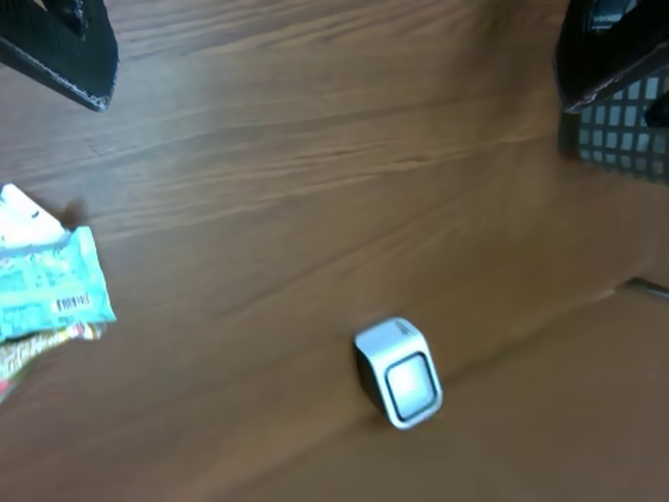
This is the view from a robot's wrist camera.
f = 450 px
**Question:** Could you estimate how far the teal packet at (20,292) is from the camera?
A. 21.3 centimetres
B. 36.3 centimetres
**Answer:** B.

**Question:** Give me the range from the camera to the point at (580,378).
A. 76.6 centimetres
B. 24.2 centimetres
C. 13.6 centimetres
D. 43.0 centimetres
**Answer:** A.

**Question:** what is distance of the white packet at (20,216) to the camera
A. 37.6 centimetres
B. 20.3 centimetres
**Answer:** A.

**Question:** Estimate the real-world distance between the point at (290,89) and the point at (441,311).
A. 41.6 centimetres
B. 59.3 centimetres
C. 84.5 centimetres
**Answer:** A.

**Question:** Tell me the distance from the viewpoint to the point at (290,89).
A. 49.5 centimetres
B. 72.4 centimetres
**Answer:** A.

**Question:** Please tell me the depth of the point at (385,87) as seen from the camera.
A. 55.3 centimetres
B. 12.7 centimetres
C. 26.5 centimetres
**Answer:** A.

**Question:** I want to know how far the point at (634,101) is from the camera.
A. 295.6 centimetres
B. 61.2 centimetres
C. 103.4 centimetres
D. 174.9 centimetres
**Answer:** B.

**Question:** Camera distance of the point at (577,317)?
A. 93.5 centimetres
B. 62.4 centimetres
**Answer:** A.

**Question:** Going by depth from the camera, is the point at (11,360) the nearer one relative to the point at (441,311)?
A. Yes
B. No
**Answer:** A.

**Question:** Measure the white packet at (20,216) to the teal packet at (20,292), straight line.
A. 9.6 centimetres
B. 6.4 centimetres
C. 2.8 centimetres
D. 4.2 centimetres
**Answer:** B.

